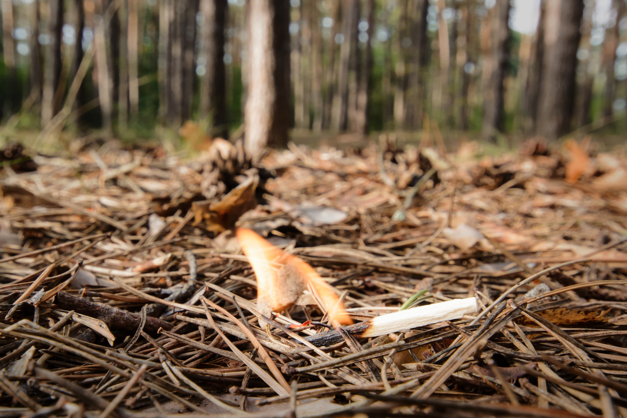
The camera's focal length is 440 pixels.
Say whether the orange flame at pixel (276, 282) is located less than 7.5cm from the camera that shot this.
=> nope
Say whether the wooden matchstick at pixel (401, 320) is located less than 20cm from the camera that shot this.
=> yep
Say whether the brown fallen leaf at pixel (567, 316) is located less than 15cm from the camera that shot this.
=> yep
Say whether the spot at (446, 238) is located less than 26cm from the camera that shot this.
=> yep
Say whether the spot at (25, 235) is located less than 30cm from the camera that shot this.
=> yep
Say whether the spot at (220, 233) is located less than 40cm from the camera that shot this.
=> yep
